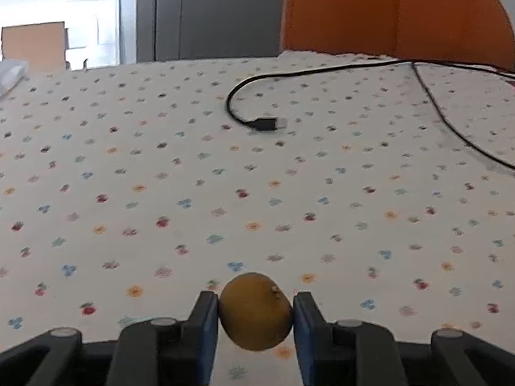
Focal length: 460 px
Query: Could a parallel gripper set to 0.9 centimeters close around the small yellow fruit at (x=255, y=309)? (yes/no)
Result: no
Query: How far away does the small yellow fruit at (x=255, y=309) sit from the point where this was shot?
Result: 0.140 meters
